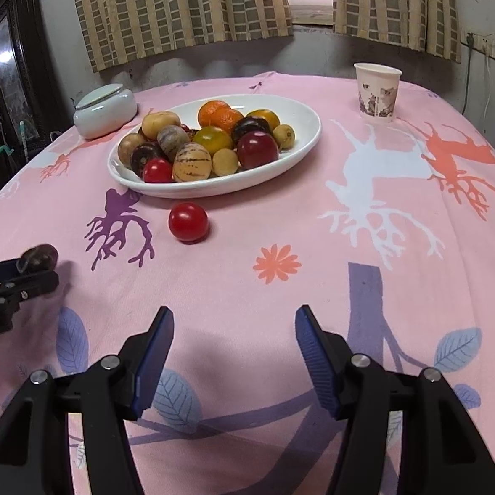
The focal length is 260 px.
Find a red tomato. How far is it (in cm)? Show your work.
Location: (189, 223)
Edge pixels: (168, 222), (208, 222)
Size in the image = 208 - 168 = 40 px
True size ~ 3.1 cm
Depth = focal length * true size / size in the image = 260 * 3.1 / 40 = 20.1 cm
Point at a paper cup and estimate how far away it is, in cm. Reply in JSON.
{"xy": [378, 80], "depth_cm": 25.9}
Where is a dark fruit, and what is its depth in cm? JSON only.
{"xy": [250, 124], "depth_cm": 24.1}
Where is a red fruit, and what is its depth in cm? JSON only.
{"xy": [256, 149], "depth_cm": 22.6}
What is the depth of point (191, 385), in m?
0.133
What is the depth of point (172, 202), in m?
0.241
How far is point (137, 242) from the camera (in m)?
0.214
